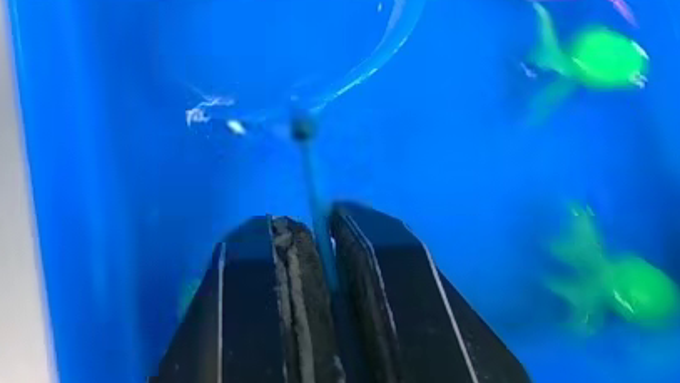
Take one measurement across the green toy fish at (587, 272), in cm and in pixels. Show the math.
Physical size ≈ 2.9 cm
Edge pixels: (553, 244), (652, 326)
Size in the image = √((652 − 553)² + (326 − 244)²) = 129 px
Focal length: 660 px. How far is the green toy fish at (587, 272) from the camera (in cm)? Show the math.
Distance from the camera = focal length × physical size / size in the image = 660 × 2.9 / 129 = 14.8 cm
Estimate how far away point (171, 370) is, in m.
0.064
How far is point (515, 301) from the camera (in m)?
0.158
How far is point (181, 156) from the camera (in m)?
0.148
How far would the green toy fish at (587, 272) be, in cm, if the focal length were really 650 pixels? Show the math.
Distance from the camera = focal length × physical size / size in the image = 650 × 2.9 / 129 = 14.6 cm
